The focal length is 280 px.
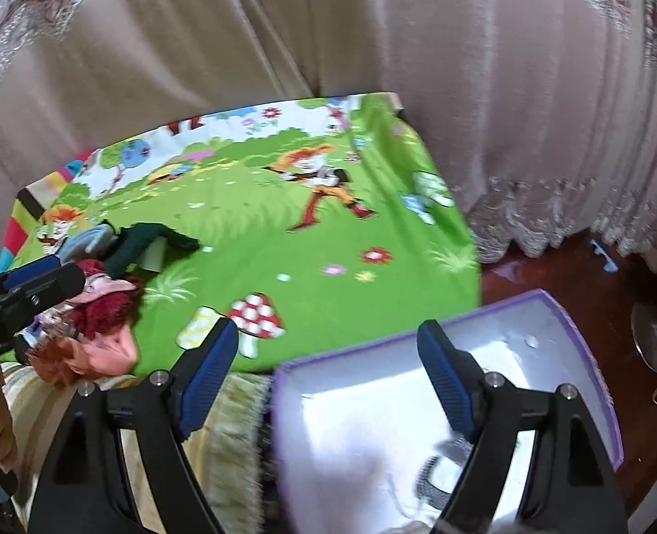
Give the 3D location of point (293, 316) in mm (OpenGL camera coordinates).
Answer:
(-35, -49, -275)

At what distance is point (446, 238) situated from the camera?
325 millimetres

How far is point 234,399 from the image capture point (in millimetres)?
210

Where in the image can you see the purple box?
(572,327)

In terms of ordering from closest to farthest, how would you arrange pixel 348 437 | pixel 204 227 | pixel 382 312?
pixel 348 437, pixel 382 312, pixel 204 227

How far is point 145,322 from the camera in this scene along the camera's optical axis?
27.1 centimetres

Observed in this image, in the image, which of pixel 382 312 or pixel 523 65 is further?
pixel 523 65

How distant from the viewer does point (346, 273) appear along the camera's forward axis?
30.7cm

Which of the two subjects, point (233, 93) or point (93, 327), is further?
point (233, 93)

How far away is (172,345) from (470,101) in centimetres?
74.5

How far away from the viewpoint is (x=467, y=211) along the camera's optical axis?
2.677 feet

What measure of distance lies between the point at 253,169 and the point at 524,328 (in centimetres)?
51.4

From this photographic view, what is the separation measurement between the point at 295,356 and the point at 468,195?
0.748 m

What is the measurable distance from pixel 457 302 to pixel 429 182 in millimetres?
170

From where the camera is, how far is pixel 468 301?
10.55 inches

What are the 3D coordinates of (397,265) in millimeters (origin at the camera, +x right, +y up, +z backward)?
(77, 1, -308)

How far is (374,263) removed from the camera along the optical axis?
315mm

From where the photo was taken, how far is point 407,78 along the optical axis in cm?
51.5
